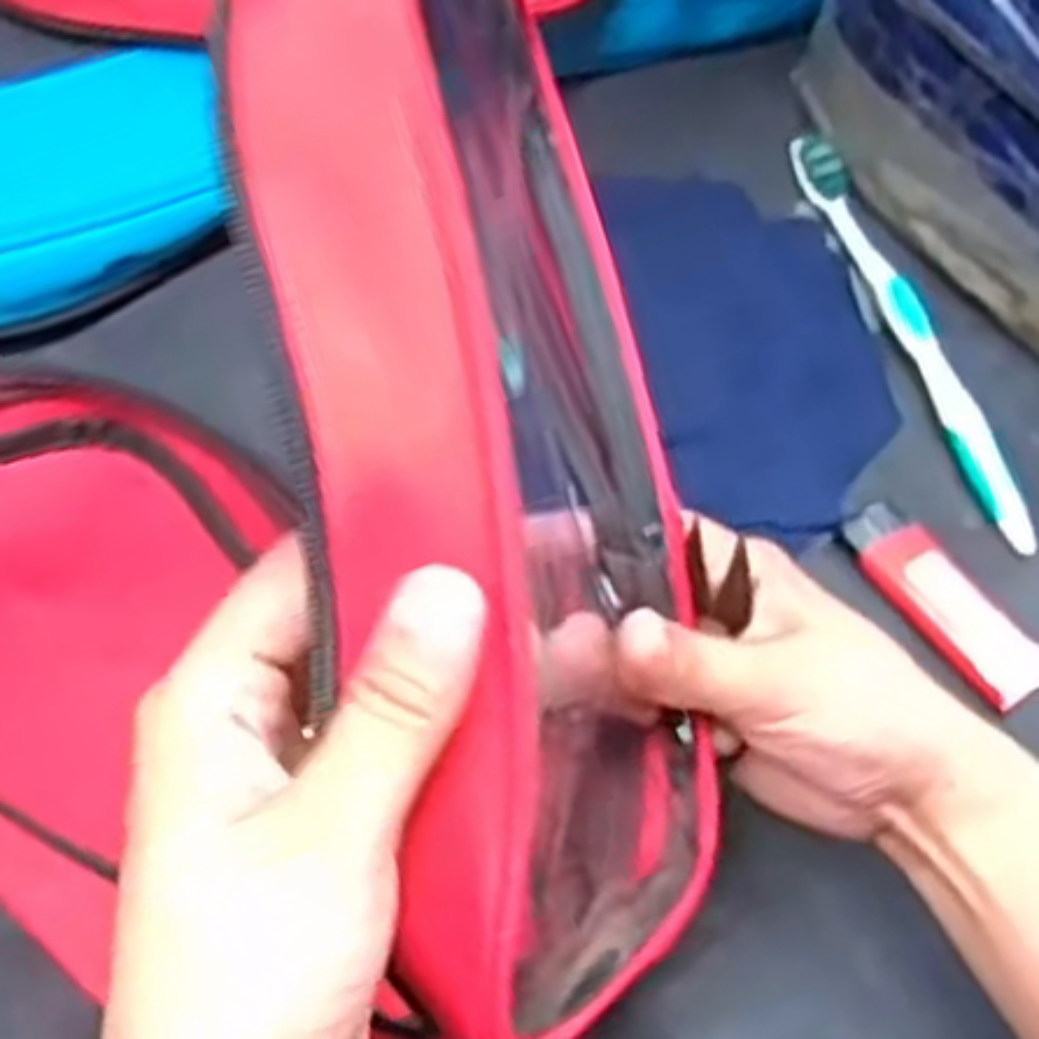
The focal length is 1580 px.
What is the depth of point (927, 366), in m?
0.554
